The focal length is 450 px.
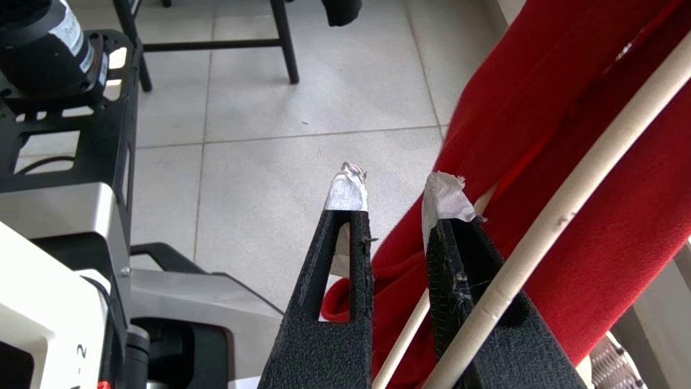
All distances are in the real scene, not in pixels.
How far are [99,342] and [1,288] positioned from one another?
0.119 meters

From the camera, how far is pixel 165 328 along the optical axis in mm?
669

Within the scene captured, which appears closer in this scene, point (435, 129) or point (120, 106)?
point (120, 106)

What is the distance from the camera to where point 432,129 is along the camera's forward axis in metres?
1.196

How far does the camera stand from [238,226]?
3.437 ft

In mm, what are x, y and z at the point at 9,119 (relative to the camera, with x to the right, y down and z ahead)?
(-356, -80, 482)

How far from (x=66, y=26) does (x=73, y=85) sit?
2.35 inches

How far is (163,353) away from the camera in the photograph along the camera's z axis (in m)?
0.671

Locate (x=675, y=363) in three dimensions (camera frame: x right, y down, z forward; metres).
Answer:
(0.571, 0.292, 0.748)

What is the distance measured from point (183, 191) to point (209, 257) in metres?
0.203

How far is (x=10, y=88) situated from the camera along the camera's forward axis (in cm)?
48.4

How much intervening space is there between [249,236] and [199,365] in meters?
0.430

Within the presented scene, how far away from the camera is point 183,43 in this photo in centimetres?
120.4

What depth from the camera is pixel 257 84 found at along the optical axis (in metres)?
1.305

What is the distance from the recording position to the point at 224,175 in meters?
1.130

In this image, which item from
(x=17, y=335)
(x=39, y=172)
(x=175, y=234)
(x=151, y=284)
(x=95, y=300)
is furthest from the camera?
(x=175, y=234)

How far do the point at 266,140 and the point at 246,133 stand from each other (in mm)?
63

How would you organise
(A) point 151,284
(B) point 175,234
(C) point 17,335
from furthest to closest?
(B) point 175,234, (A) point 151,284, (C) point 17,335

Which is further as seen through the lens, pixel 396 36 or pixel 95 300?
pixel 396 36

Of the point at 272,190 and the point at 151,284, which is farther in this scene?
the point at 272,190

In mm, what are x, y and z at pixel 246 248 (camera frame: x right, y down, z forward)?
(-222, 120, 1017)

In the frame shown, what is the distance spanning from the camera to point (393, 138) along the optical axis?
3.883ft

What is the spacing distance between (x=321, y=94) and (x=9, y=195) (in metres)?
0.933
